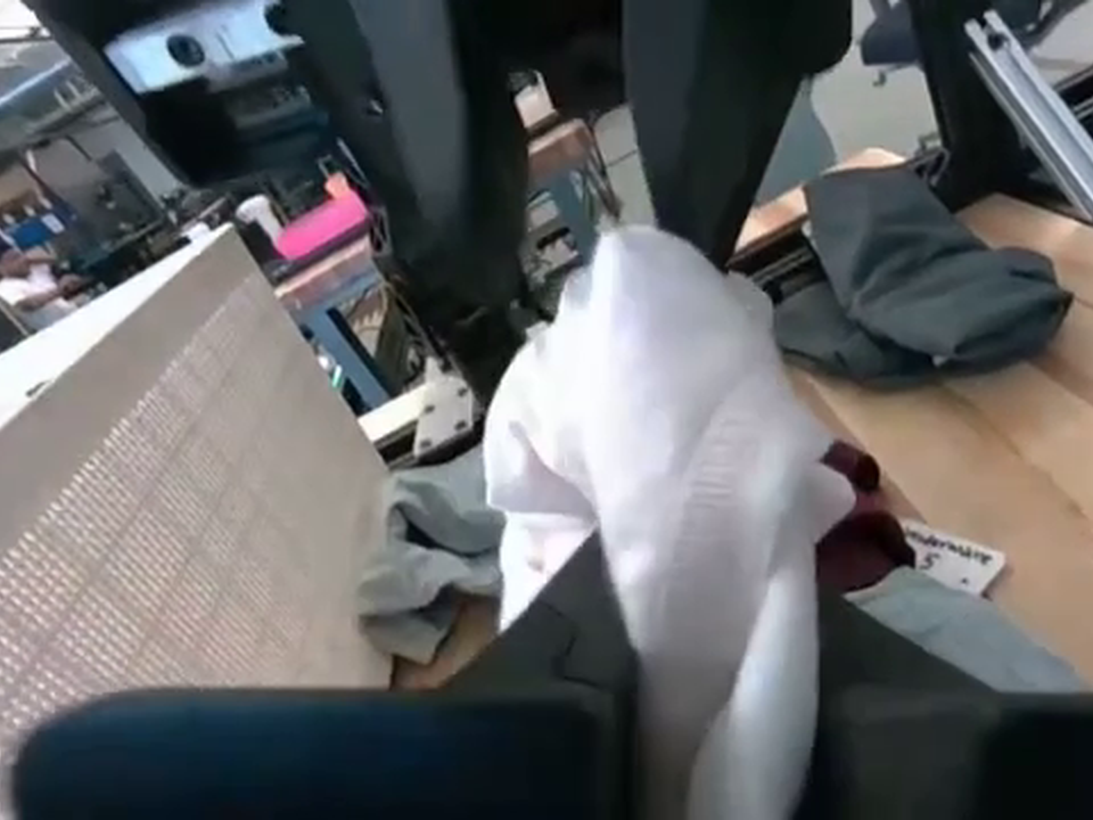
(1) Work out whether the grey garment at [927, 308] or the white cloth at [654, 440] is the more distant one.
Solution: Probably the grey garment.
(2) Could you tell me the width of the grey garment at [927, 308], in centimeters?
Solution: Somewhere near 13.5 centimeters.
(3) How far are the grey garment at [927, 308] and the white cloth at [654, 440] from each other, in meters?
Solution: Somewhere around 0.327 meters.
